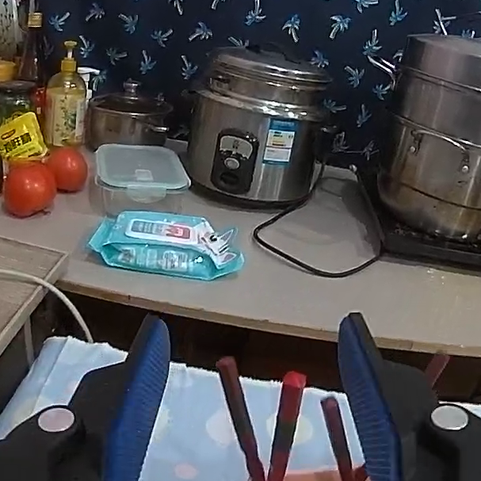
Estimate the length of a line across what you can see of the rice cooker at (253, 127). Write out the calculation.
Actual span ≈ 22.9 cm
Edge pixels: (190, 122), (319, 134)
Span in the image = sqrt((319 - 190)^2 + (134 - 122)^2) = 130 px
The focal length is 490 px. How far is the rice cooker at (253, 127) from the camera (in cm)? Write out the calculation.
Distance from the camera = focal length * actual span / span in the image = 490 * 22.9 / 130 = 86.3 cm
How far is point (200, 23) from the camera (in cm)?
102.9
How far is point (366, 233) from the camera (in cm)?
86.1
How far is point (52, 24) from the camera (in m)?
1.055
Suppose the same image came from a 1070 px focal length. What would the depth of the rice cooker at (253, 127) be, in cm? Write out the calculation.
Distance from the camera = focal length * actual span / span in the image = 1070 * 22.9 / 130 = 188.5 cm
